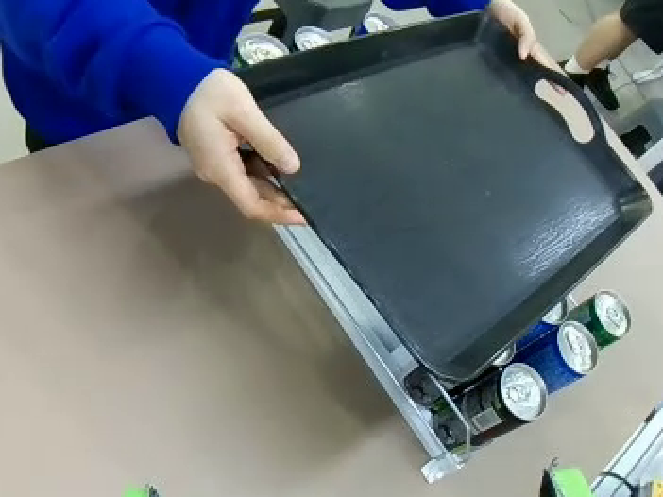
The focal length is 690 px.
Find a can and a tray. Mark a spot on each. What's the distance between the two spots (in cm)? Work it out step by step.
Can: pixel (563, 359), depth ≈ 57.6 cm
Tray: pixel (446, 186), depth ≈ 58.1 cm
Gap in the image plane ≈ 18.5 cm
Depth gap = 58.1 − 57.6 = 0.5 cm
Distance = √(gap in the image plane² + depth gap²) = √(18.5² + 0.5²) = 18.5 cm
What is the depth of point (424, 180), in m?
0.572
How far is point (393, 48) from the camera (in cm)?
61.7
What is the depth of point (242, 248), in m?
0.665
